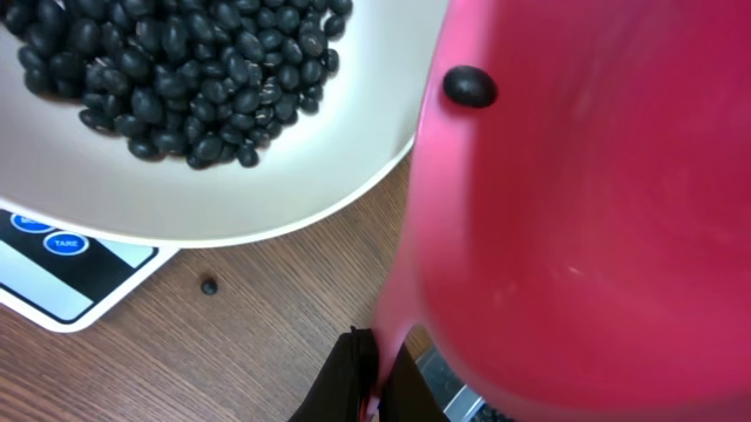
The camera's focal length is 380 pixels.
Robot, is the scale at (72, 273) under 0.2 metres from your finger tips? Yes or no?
yes
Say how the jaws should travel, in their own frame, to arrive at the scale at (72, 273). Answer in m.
0.134 metres left, 0.025 metres down, 0.069 metres forward
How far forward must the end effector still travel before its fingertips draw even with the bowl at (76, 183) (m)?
about 0.031 metres
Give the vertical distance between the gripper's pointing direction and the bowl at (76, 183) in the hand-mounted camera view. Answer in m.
0.032 metres up
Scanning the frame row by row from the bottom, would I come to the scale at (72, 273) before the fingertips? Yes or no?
no
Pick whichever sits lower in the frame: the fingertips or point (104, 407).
point (104, 407)
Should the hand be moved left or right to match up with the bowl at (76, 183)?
left
